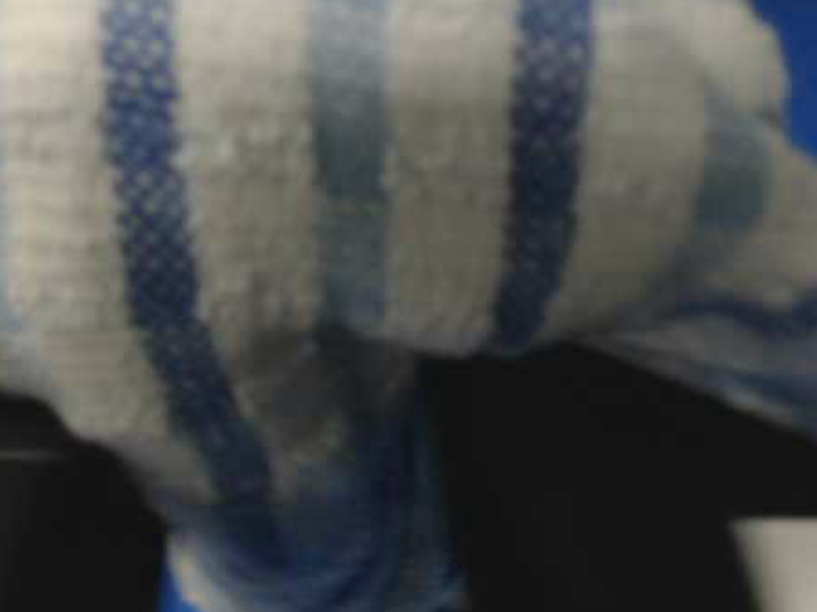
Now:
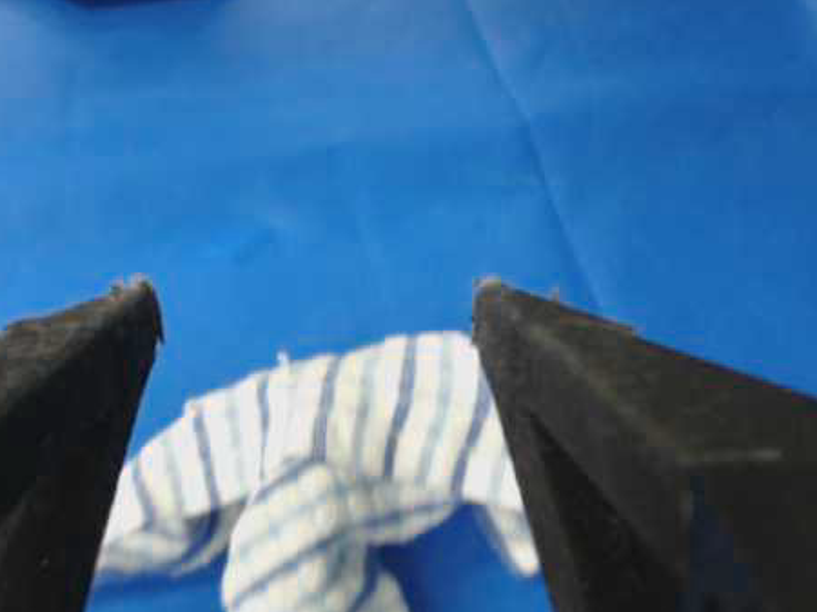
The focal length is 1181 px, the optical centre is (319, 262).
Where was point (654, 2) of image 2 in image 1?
out of view
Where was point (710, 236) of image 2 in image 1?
out of view
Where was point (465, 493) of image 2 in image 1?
out of view
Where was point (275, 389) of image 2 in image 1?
out of view
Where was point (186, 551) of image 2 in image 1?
out of view
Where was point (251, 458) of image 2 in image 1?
out of view
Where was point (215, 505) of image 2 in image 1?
out of view
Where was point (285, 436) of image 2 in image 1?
out of view
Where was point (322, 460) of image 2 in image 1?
out of view
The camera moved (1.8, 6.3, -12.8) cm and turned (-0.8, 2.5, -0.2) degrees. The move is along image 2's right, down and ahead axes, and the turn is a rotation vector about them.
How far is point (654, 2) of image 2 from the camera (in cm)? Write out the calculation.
In image 1: out of view, so can't triangulate
Estimated depth ≈ 65.8 cm
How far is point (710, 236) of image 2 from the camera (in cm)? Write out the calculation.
In image 1: out of view, so can't triangulate
Estimated depth ≈ 54.3 cm
